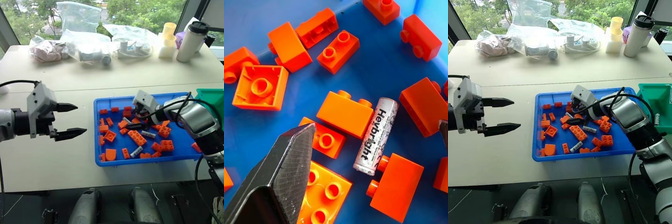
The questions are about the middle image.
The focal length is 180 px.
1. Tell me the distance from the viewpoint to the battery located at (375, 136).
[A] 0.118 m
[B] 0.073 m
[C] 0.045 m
[A]
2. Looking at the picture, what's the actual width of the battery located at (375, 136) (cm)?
1.5 cm.
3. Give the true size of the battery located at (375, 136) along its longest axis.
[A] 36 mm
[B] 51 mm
[B]
